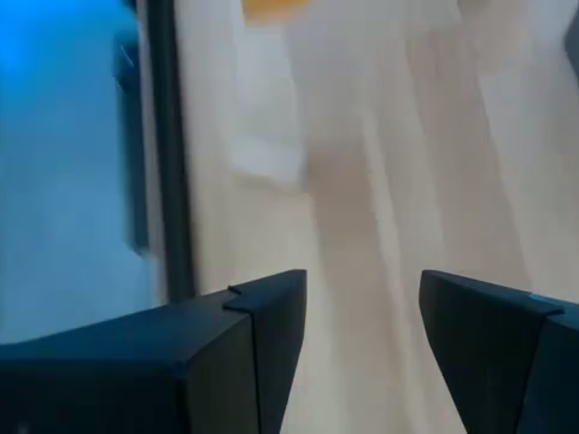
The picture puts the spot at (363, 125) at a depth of 30.5 centimetres.
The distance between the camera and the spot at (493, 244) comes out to 26.0 centimetres.
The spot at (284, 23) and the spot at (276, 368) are 33.4 centimetres apart.
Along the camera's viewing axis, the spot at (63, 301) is 37.4 centimetres out.
